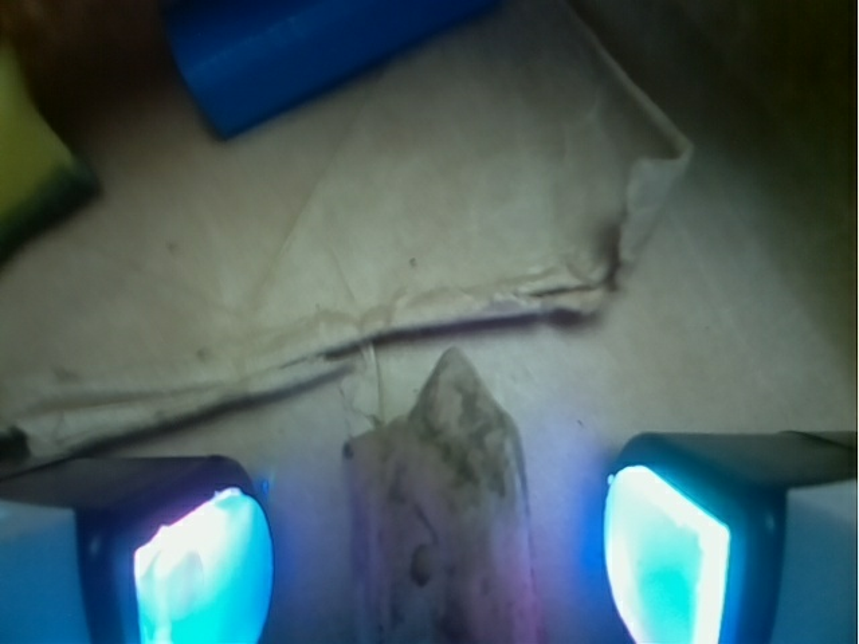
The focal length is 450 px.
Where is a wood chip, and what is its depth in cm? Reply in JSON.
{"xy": [442, 498], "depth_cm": 5.6}
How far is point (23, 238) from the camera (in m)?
0.074
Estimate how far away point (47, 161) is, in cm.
6.7
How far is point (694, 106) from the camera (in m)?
0.070
